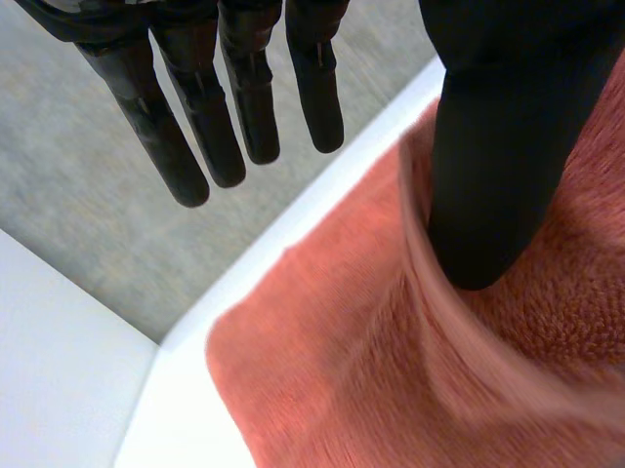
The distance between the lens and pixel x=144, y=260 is 62cm.
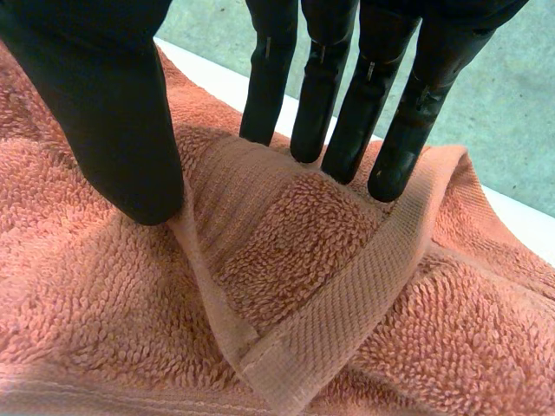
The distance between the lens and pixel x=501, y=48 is 49cm.
